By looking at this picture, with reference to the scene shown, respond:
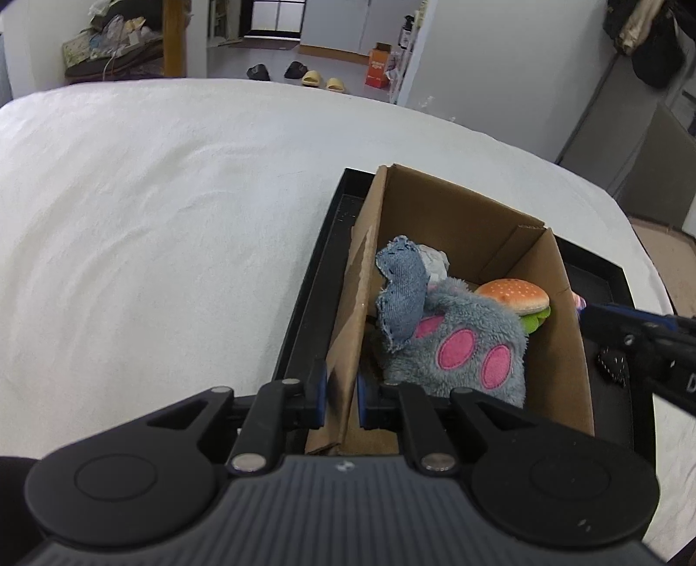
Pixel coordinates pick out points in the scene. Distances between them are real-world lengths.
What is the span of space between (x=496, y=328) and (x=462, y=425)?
0.11m

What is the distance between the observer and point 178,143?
0.38 metres

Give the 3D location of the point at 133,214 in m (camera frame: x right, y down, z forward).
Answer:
(-0.228, -0.082, 0.292)

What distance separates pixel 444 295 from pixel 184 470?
0.18m

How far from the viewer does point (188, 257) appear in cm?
27.1

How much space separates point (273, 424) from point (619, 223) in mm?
767

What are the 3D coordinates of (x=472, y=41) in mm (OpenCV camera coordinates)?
(571, -1110, 1042)

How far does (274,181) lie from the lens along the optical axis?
357mm

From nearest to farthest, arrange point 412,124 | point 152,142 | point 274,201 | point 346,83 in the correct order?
point 274,201 → point 152,142 → point 412,124 → point 346,83

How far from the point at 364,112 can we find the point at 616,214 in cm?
59.4

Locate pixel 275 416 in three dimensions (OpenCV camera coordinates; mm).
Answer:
(-18, 33, 79)

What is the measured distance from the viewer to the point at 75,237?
0.26 metres

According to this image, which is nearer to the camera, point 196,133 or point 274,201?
point 274,201

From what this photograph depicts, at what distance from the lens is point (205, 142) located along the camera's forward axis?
1.275 ft

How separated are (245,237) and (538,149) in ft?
5.63

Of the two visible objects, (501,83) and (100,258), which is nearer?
(100,258)

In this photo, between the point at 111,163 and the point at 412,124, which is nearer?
the point at 111,163

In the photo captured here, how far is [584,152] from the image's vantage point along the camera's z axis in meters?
1.18

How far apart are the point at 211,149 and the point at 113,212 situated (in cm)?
16.0

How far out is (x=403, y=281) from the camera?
17.8 centimetres

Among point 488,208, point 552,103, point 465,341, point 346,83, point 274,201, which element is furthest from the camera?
point 346,83

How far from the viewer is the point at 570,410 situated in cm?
15.6

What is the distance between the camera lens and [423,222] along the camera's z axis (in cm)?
25.4
